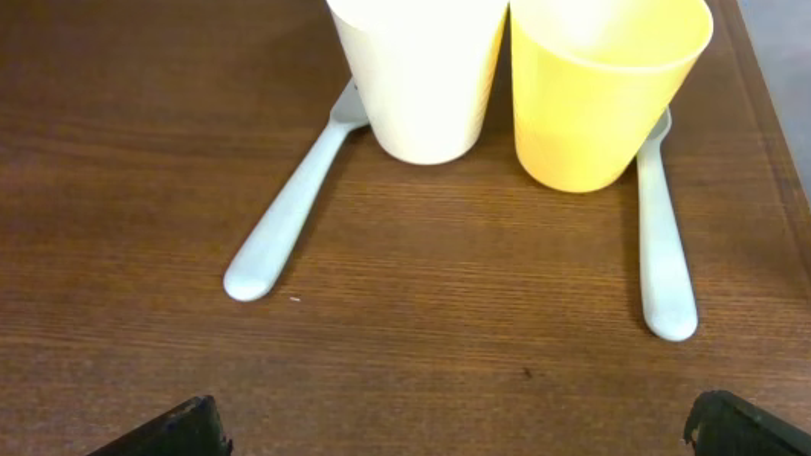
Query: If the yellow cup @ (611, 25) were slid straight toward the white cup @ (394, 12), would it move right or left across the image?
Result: left
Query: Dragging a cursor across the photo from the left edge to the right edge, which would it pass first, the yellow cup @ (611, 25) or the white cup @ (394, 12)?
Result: the white cup
